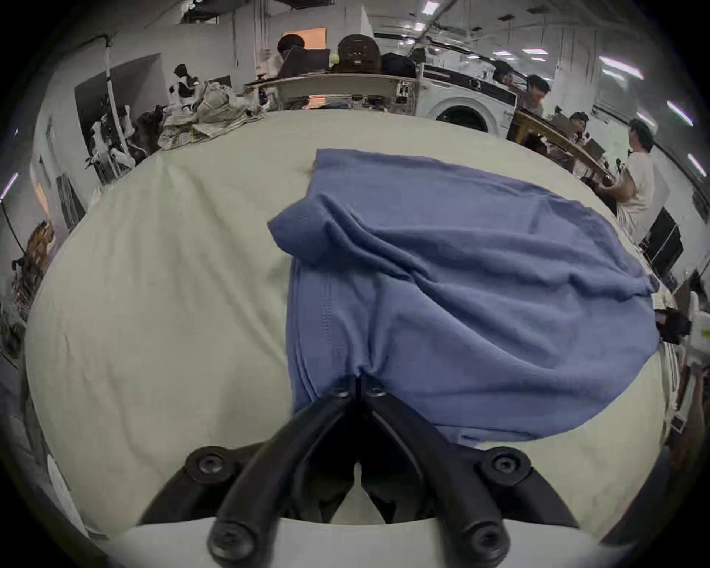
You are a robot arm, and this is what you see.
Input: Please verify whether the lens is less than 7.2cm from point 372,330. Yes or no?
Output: No.
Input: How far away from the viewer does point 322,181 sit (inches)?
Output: 7.5in.
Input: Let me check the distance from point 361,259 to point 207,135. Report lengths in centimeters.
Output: 56.9cm.
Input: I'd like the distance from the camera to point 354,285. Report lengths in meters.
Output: 0.160m.
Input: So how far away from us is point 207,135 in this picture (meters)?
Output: 0.365m.
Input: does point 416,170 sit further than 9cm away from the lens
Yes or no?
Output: Yes.
